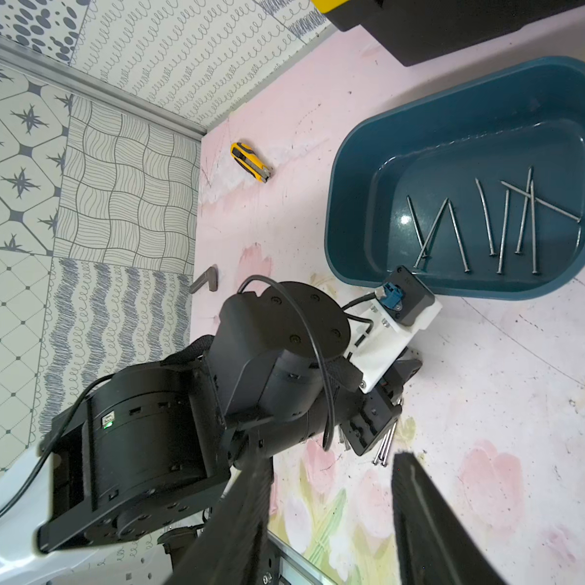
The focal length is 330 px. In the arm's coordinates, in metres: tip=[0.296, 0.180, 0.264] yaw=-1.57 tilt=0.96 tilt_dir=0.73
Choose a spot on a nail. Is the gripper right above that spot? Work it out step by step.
Nail: at (476, 179)
Going straight down, the gripper lands at: (538, 398)
Offset right in the image ≈ -0.030 m
Offset up in the image ≈ 0.191 m
Image right, in the arm's axes = (cos(yaw), sin(yaw)) = (cos(-1.57), sin(-1.57)) = (0.001, -1.000)
Image up, in the arm's axes = (-sin(yaw), cos(yaw)) = (1.000, 0.001)
Move = offset right × image right + offset up × image up = -0.030 × (0.001, -1.000) + 0.191 × (1.000, 0.001) = (0.191, 0.030) m
Goal = tip + move = (0.296, 0.180) + (0.191, 0.030) = (0.487, 0.210) m
Length of the move = √(0.191² + 0.030²) = 0.193 m
Lined up (within 0.02 m)? 0.193 ≥ 0.02, so no
